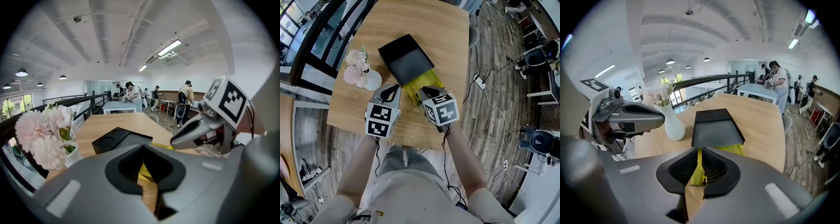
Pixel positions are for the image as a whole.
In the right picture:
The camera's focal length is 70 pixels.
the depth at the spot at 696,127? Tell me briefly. Estimated at 32.6 cm.
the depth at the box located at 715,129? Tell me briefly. Estimated at 29.6 cm.
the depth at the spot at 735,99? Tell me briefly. Estimated at 71.0 cm.
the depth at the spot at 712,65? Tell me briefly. Estimated at 549.3 cm.
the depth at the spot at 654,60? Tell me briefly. Estimated at 389.7 cm.
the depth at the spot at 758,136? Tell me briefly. Estimated at 27.8 cm.
